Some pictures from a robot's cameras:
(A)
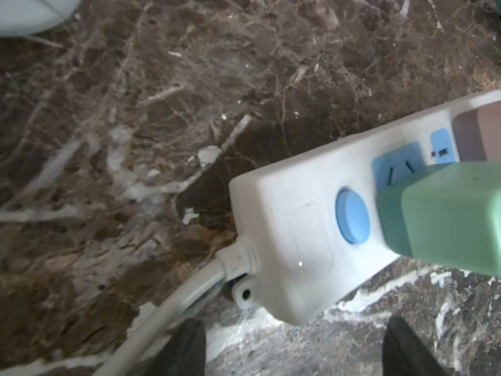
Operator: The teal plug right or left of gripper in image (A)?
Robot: right
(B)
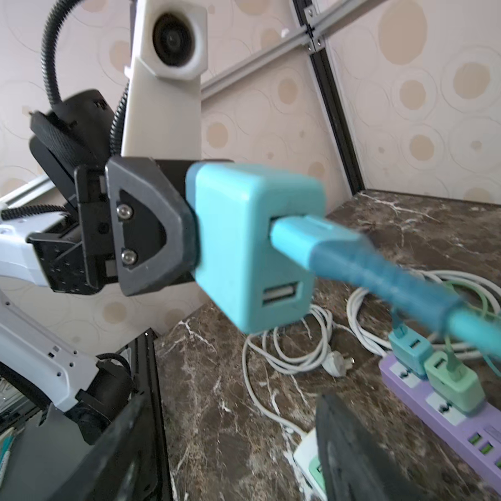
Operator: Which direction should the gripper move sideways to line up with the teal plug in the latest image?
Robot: right
